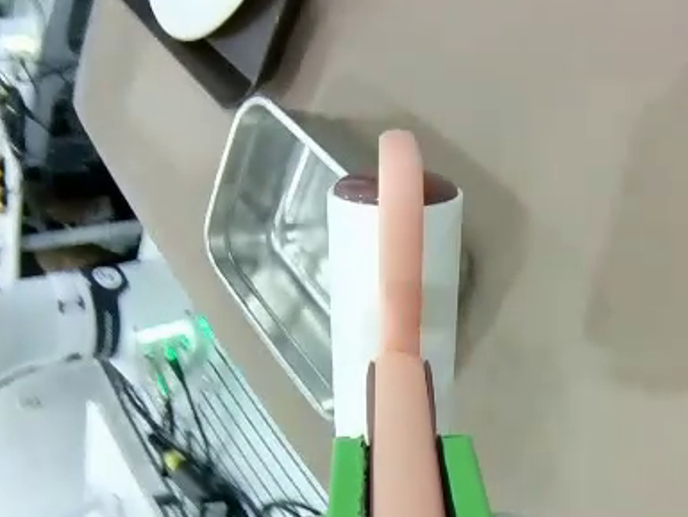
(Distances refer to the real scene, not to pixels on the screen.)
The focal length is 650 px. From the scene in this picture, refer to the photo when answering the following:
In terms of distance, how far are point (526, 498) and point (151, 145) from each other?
50.2 centimetres

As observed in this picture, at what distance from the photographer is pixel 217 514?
845 mm

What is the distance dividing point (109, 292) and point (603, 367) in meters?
0.679

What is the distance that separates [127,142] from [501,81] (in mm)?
493

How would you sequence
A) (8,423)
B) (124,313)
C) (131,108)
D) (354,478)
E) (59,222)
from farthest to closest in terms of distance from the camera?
(8,423), (59,222), (124,313), (131,108), (354,478)

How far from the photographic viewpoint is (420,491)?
0.437ft

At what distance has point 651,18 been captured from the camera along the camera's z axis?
0.839 ft

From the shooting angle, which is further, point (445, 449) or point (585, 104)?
point (585, 104)

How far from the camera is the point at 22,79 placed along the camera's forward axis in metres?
1.648

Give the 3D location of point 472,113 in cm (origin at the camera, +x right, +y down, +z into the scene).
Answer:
(6.7, -7.8, 33.7)

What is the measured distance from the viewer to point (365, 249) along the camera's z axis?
20.0cm

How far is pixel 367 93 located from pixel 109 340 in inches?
22.42

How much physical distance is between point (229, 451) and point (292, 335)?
532 mm

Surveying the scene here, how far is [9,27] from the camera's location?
1.573 meters

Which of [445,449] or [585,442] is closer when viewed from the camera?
[445,449]

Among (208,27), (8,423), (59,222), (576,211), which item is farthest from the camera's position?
(8,423)

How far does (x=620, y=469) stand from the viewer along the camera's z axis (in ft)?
0.922

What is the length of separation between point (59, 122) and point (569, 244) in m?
1.858

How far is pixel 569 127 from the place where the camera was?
29.3 centimetres

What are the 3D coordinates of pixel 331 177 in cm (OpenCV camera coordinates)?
(-0.9, -5.4, 43.1)

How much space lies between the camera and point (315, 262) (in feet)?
1.480

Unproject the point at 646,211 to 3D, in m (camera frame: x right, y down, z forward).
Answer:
(0.133, -0.023, 0.267)

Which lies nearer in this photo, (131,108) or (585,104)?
(585,104)
